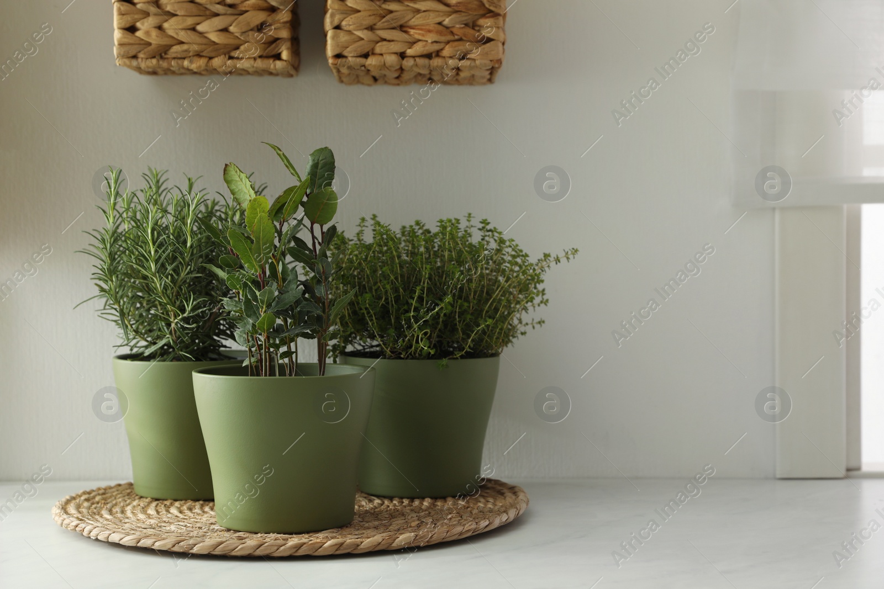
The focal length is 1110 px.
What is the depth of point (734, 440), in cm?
107.7
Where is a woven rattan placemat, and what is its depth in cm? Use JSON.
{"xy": [353, 539], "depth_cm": 81.4}
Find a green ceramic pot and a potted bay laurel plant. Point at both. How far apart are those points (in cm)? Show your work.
Green ceramic pot: pixel (285, 445), depth ≈ 81.6 cm
Potted bay laurel plant: pixel (272, 390), depth ≈ 81.0 cm
Offset in the image plane ≈ 4.2 cm
Depth offset = 81.6 − 81.0 = 0.6 cm
Distance = √(offset in the image plane² + depth offset²) = √(4.2² + 0.6²) = 4.2 cm
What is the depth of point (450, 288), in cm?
93.2
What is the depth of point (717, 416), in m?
1.077
